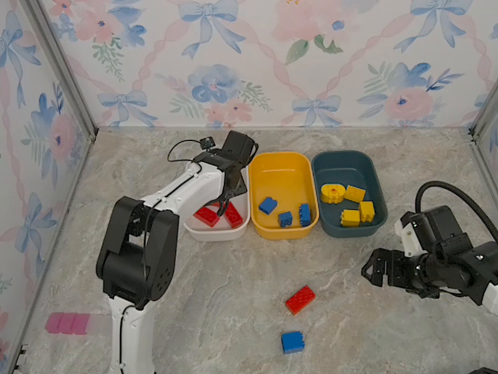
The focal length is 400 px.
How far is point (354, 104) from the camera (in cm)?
120.9
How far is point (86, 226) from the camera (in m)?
1.02
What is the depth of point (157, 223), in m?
0.54
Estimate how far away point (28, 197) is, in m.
0.95
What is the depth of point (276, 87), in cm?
114.7
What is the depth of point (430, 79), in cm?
113.3
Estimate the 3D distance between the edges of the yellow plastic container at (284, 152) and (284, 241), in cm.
23.8
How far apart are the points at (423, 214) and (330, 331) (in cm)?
35.9
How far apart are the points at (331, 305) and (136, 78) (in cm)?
78.6
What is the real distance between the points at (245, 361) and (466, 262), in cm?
48.6
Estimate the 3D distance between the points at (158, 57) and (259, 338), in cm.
74.4
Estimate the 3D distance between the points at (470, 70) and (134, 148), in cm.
97.2
